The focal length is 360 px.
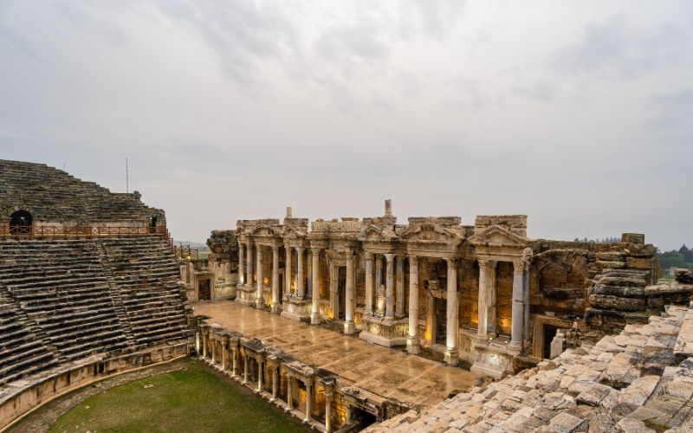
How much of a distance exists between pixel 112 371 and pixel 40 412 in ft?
10.4

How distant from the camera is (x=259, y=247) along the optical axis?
1000 inches

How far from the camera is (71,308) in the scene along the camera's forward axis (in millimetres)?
17438

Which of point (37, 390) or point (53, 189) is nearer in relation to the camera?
point (37, 390)

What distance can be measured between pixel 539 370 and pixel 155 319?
60.0 feet

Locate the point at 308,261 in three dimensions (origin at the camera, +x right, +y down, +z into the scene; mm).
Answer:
(-2441, 2890, 23250)

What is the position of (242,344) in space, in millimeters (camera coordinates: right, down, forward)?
(-4573, 5645, 15859)

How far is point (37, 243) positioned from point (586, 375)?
2583 cm

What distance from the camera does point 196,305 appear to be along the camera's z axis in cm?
2581

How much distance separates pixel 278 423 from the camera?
12648 millimetres

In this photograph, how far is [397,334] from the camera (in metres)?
17.2

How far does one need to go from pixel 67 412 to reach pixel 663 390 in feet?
56.0

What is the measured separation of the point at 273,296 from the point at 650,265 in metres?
19.6

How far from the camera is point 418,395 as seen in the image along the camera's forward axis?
1190cm

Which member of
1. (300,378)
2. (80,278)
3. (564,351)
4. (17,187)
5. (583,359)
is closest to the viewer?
(583,359)

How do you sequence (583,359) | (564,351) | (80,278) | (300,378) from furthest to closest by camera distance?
(80,278) > (300,378) > (564,351) > (583,359)

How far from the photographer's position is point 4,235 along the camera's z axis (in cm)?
2066

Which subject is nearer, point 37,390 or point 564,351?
point 564,351

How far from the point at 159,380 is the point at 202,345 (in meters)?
3.24

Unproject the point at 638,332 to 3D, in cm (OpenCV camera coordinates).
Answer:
(623, 248, 764)

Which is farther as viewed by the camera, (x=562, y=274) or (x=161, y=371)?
(x=161, y=371)

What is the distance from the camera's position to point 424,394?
12.0 meters

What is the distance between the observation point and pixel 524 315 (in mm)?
13695
